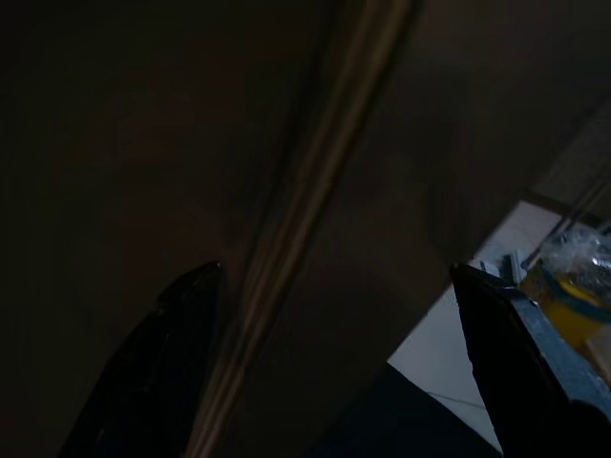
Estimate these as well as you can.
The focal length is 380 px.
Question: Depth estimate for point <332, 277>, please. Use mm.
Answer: 101 mm

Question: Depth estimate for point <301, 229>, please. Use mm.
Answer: 90 mm

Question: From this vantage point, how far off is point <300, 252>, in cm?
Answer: 9.4 cm

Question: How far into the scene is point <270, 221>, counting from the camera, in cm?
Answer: 9.2 cm

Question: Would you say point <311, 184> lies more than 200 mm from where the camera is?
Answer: no

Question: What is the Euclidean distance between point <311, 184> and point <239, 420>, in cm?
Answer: 10.3 cm

